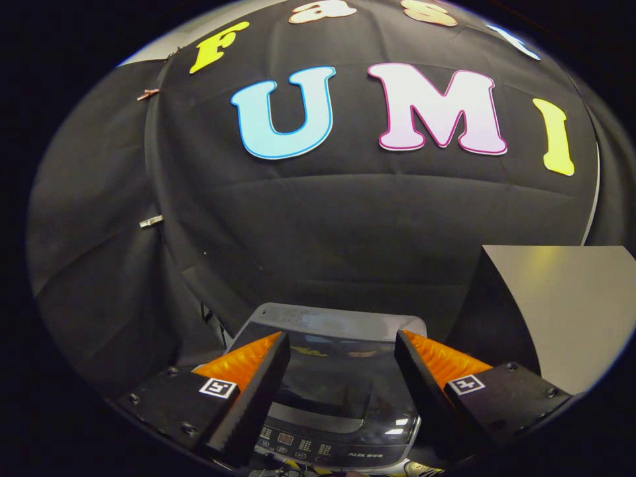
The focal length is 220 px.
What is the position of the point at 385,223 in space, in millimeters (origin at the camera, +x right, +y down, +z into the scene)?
(179, -47, 559)

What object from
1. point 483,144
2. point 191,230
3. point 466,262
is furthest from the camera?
point 191,230

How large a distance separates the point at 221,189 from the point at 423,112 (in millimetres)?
653

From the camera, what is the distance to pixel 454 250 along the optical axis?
1.724 feet

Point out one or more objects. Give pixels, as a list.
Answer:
- control panel [311, 446]
- grey top-loading washing machine [338, 391]

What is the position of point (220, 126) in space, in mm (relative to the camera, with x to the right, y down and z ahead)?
(-329, -414, 564)

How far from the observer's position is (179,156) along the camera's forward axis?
2.146 feet

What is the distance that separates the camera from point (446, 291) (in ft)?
1.928

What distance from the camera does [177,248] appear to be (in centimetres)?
82.0

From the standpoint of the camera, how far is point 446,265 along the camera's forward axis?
1.811 feet

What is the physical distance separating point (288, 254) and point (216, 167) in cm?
41.5

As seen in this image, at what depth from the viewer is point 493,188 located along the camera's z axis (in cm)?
41.8

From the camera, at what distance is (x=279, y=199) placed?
62.1 centimetres

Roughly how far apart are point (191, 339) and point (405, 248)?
1153 mm

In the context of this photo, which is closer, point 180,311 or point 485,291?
point 485,291

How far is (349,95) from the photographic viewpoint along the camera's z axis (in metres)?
0.432

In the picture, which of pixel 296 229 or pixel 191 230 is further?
pixel 191 230

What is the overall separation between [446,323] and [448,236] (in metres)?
0.408
